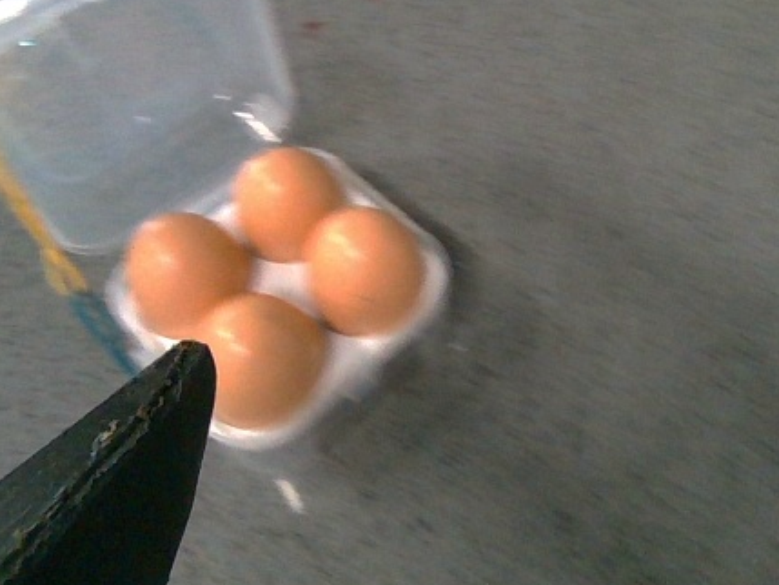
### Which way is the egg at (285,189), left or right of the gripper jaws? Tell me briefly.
Left.

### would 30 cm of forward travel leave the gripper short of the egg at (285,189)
no

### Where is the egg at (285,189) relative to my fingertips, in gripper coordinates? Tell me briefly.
Go 6.2 cm left, 5.7 cm down and 15.0 cm forward.

